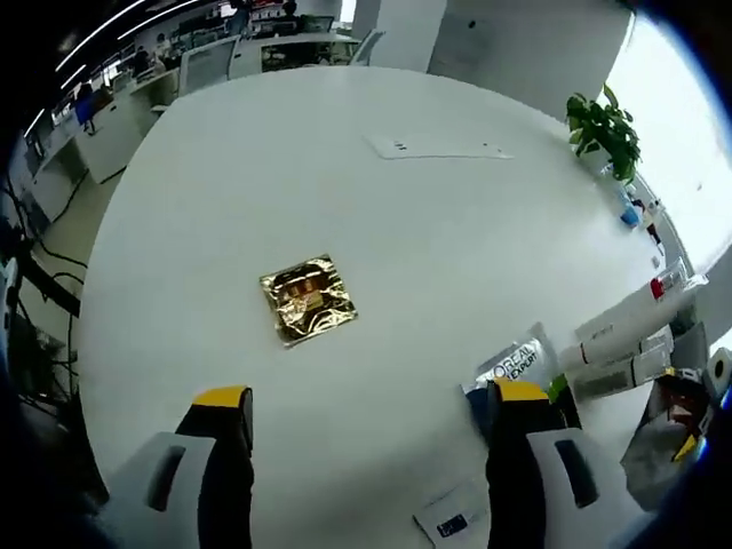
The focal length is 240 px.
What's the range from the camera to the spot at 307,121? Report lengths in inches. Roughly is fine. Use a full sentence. Along the camera's viewing axis, the spot at 307,121 is 13 in out.
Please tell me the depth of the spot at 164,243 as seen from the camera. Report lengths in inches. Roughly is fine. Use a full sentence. Measured from the camera, the spot at 164,243 is 7 in away.
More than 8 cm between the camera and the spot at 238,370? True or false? True.
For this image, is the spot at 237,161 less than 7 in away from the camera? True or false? False.
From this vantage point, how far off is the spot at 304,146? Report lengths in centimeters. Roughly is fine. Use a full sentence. From the lens, the spot at 304,146 is about 29 cm away.
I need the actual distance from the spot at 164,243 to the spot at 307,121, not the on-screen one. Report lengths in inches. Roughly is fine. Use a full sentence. The Euclidean distance from the spot at 164,243 to the spot at 307,121 measures 11 in.
